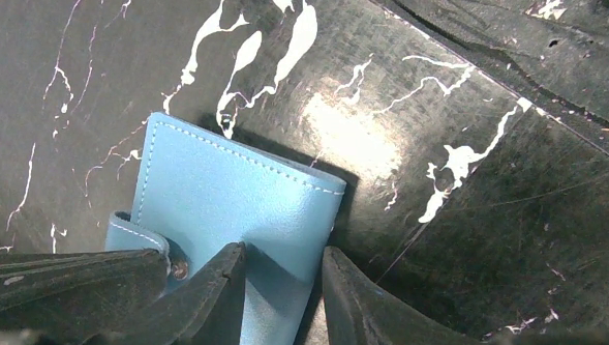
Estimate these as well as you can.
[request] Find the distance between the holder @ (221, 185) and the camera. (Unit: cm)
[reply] Approximately 14.8cm
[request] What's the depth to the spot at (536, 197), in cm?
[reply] Approximately 12.5cm
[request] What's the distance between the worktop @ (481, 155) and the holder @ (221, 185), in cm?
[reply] Approximately 8.0cm
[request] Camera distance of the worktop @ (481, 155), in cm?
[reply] Approximately 12.9cm
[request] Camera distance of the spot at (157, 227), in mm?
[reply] Approximately 161mm
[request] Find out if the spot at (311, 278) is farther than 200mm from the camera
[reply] No
